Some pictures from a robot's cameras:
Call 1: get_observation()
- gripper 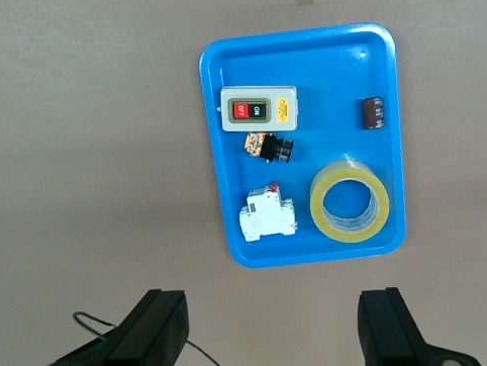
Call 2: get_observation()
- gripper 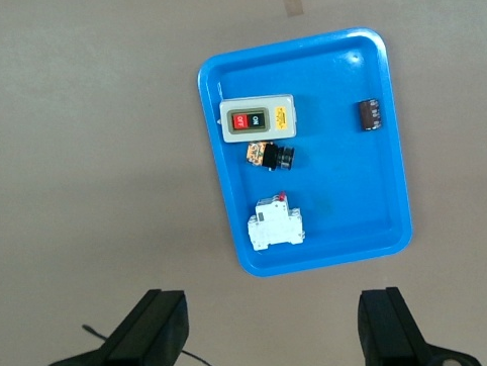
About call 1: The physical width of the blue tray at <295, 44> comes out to 26.5cm.
